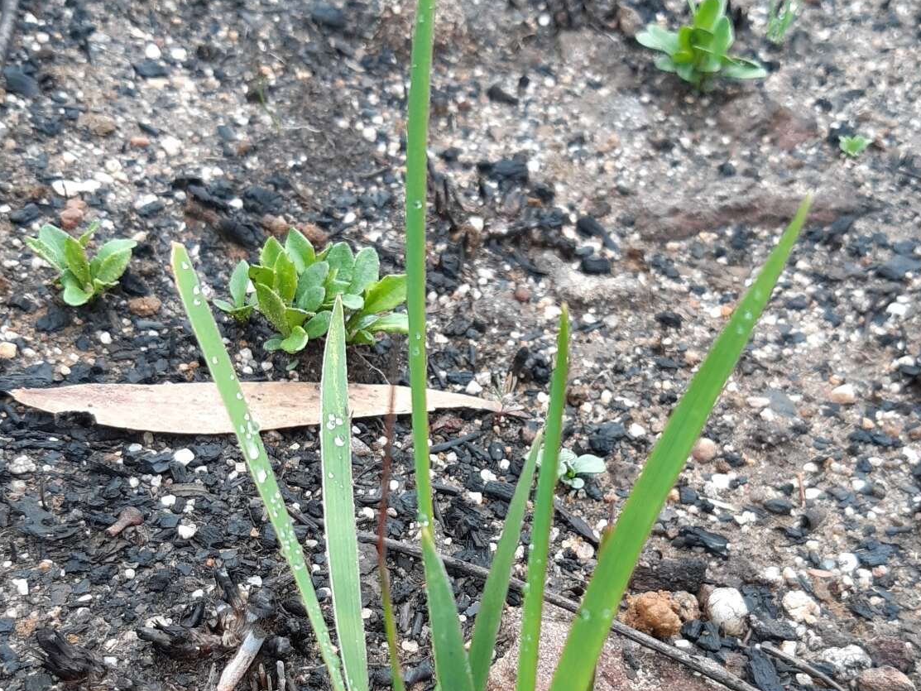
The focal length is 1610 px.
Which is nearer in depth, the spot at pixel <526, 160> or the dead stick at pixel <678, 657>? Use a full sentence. From the camera's viewpoint, the closer of the spot at pixel <526, 160> and the dead stick at pixel <678, 657> is the dead stick at pixel <678, 657>.
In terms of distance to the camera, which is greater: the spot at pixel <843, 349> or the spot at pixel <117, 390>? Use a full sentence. Of the spot at pixel <843, 349> and the spot at pixel <117, 390>, the camera is farther from the spot at pixel <843, 349>.
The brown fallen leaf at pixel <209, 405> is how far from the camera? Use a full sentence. Looking through the camera, the brown fallen leaf at pixel <209, 405> is about 18.3 inches away.
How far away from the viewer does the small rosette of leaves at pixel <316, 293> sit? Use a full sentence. The distance from the camera to the small rosette of leaves at pixel <316, 293> comes out to 18.8 inches.
